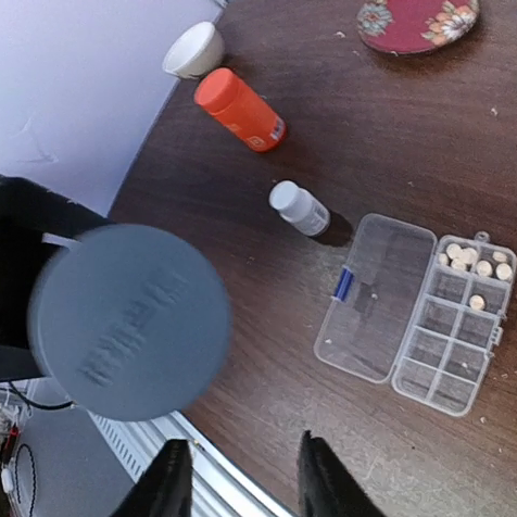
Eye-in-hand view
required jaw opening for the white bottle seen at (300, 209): 3.2 cm
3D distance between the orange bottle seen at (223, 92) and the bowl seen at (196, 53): 23.5 cm
